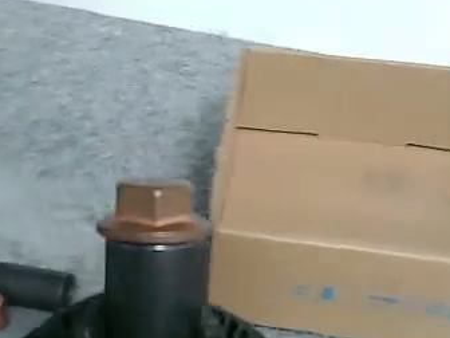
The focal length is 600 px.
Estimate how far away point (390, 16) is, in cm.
42.3
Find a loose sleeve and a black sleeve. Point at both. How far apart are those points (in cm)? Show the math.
Loose sleeve: pixel (32, 283), depth ≈ 25.5 cm
Black sleeve: pixel (157, 301), depth ≈ 10.3 cm
Gap across the image ≈ 6.2 cm
Depth gap = 25.5 - 10.3 = 15.2 cm
Distance = √(gap across the image² + depth gap²) = √(6.2² + 15.2²) = 16.4 cm
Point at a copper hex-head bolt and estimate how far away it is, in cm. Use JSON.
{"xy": [157, 209], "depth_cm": 10.1}
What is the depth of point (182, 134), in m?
0.37
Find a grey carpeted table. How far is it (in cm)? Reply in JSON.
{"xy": [7, 118], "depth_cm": 38.5}
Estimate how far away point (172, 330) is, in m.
0.10
